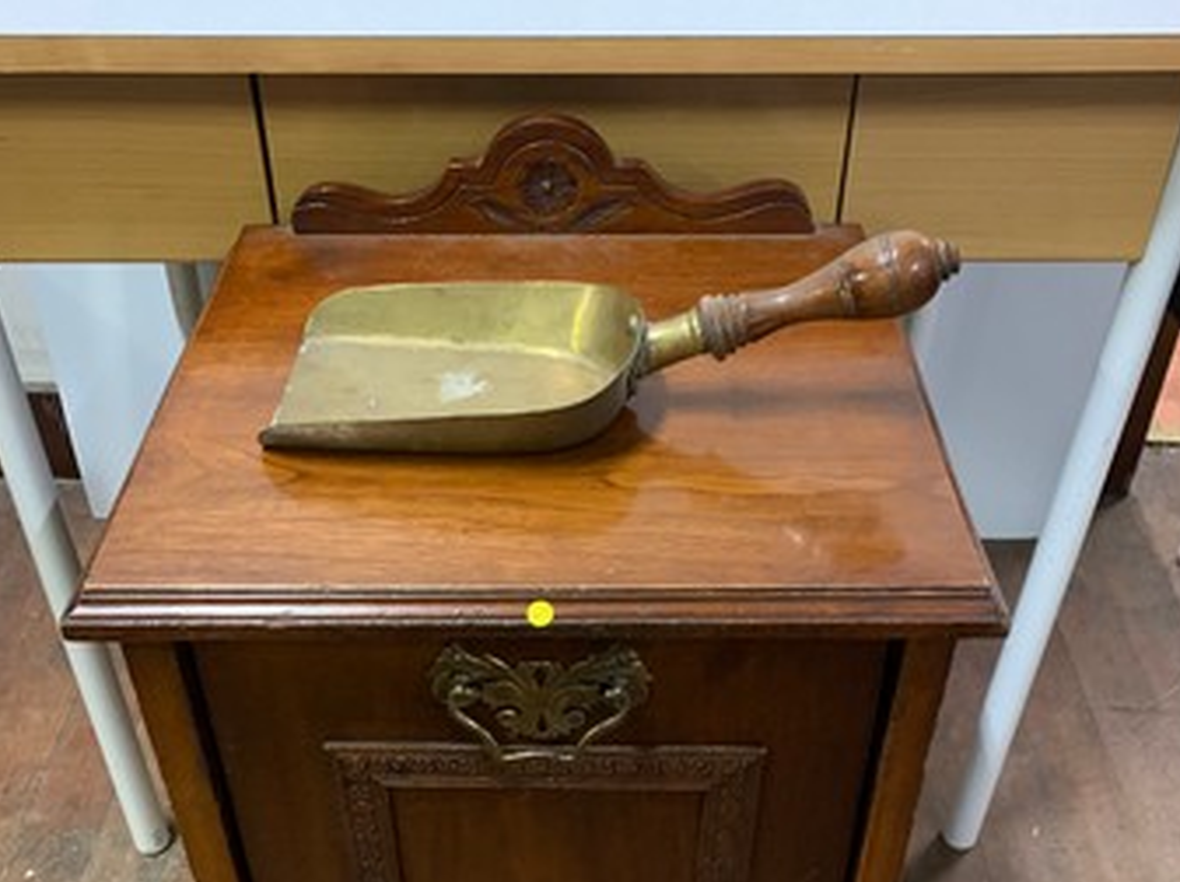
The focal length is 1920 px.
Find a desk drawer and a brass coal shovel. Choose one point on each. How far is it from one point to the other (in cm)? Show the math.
Desk drawer: pixel (607, 103), depth ~ 100.5 cm
Brass coal shovel: pixel (547, 351), depth ~ 89.7 cm
Difference in the image plane ~ 15.1 cm
Depth difference = 100.5 - 89.7 = 10.8 cm
Straight-line distance = sqrt(difference in the image plane**2 + depth difference**2) = sqrt(15.1**2 + 10.8**2) = 18.6 cm
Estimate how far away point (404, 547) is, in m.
0.838
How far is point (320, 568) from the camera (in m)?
0.828
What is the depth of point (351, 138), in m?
1.011
